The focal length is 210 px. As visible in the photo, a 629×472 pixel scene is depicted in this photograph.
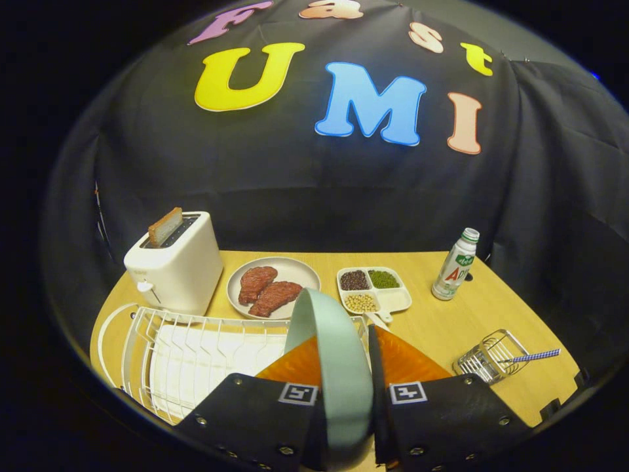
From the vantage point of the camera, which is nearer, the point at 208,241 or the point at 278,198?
the point at 208,241

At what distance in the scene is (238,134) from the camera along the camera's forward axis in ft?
1.737

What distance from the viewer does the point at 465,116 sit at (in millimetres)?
547

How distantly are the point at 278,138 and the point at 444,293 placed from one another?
2.115 ft

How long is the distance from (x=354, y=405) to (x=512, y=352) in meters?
0.464

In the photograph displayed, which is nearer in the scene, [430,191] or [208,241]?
[208,241]

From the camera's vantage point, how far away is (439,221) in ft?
2.444

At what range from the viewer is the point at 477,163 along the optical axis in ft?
2.089

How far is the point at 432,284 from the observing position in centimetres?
49.1

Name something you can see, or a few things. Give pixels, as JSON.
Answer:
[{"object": "plate", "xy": [333, 354]}]

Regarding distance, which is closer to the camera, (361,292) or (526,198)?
(361,292)

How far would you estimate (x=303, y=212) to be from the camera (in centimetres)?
67.0

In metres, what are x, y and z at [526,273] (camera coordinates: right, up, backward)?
(0.910, -0.184, -0.577)

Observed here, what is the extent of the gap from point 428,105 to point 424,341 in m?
0.810

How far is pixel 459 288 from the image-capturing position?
469mm

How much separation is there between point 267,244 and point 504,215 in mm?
1012

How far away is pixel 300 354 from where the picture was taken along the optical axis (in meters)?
0.102

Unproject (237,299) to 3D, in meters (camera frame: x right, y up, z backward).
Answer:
(-0.164, -0.146, -0.407)
